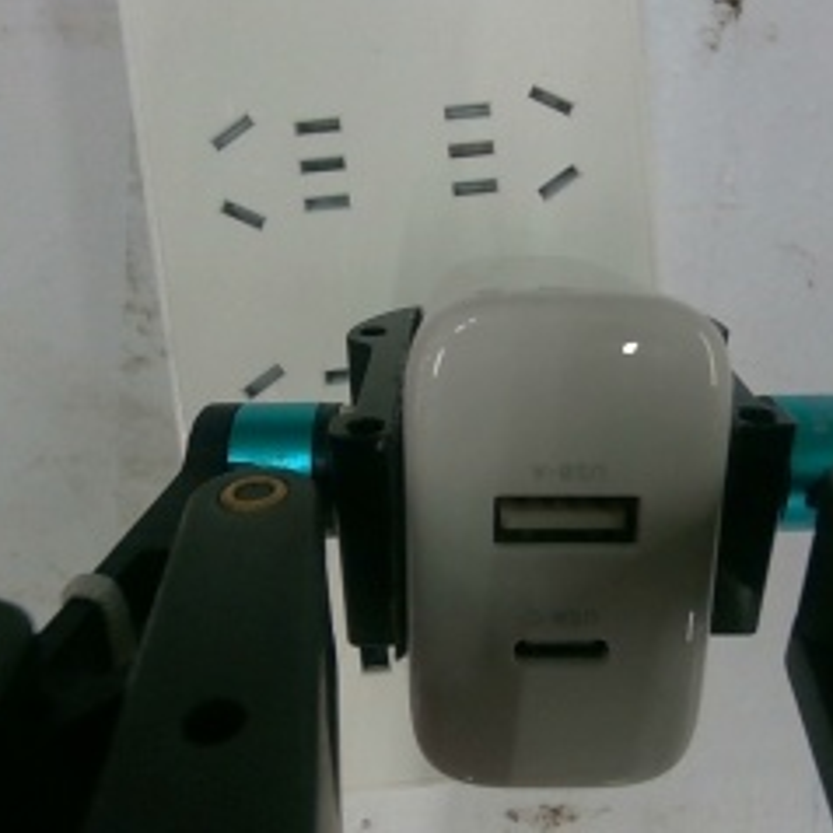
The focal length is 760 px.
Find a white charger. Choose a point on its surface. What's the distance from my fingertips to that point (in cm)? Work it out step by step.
Where the fingertips would meet: at (528, 456), depth ~ 11.2 cm
White charger: at (565, 533), depth ~ 8.2 cm
Ahead = object depth - fingertip depth = 8.2 - 11.2 = -3.0 cm
Right of the fingertips ~ 0.2 cm
Down from the fingertips ~ 0.7 cm
Total distance = sqrt(ahead**2 + right**2 + down**2) = sqrt((-3.0)**2 + 0.2**2 + 0.7**2) = 3.1 cm
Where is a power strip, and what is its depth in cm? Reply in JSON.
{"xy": [383, 152], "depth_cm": 12.8}
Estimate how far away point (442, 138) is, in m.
0.128
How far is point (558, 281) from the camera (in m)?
0.131
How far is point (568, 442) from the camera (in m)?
0.080
